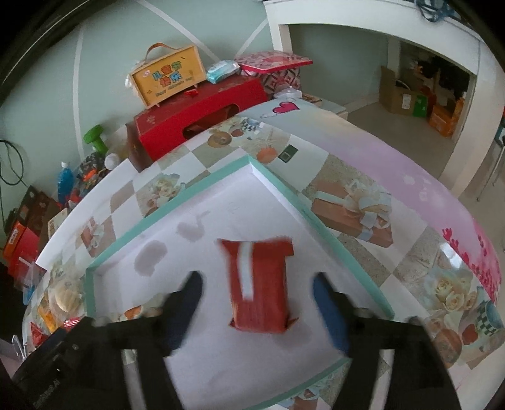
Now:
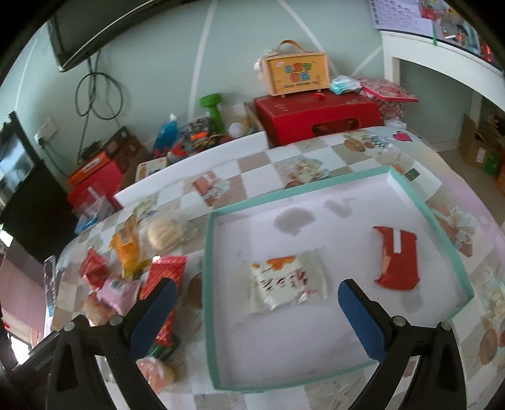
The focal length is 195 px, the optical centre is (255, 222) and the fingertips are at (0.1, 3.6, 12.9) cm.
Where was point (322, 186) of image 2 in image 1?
[171, 208]
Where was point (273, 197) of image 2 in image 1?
[128, 237]
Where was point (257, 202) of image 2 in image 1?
[117, 246]
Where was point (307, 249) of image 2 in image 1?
[159, 290]
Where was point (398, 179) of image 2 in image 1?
[260, 169]
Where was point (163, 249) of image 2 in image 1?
[70, 312]
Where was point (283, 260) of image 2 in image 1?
[134, 311]
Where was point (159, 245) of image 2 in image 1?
[65, 309]
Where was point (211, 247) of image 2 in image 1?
[92, 303]
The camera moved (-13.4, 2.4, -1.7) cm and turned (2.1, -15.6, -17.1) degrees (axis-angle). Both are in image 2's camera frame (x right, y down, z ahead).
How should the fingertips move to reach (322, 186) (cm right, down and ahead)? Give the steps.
In image 1: (171, 208)
Lens distortion: too large to triangulate
Depth ~ 26.5 cm
Right of the camera ~ 9.5 cm
Down from the camera ~ -5.1 cm
From the fingertips = (right, down, depth) - fingertips = (9.5, -5.1, 26.5) - (0.1, 3.6, 12.9) = (9.4, -8.7, 13.6) cm
If I closed now, would that point be between the fingertips? no
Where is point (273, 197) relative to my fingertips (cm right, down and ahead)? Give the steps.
In image 1: (128, 237)
Lens distortion: too large to triangulate
Depth ~ 27.1 cm
Right of the camera = (x - centre x) * depth / focal length = (273 - 255) * 27.1 / 195 = 2.5 cm
Down from the camera = (y - centre y) * depth / focal length = (197 - 222) * 27.1 / 195 = -3.5 cm
From the fingertips = (right, down, depth) - fingertips = (2.5, -3.5, 27.1) - (0.1, 3.6, 12.9) = (2.4, -7.1, 14.2) cm
If I closed now, would that point be between the fingertips? no
